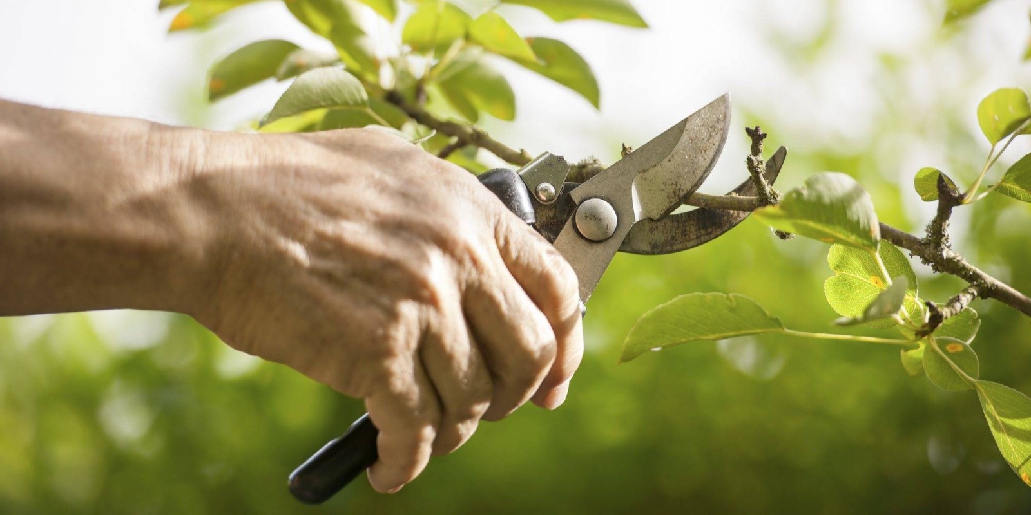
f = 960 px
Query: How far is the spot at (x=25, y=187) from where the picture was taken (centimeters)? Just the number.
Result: 26.3
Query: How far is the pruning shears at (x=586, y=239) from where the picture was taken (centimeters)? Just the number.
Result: 34.4
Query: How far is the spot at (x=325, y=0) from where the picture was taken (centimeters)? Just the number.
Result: 41.3
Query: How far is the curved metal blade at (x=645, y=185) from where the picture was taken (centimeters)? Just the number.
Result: 34.0
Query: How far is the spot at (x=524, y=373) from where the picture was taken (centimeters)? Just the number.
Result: 30.4
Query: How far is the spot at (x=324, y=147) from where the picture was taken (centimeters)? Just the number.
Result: 29.9
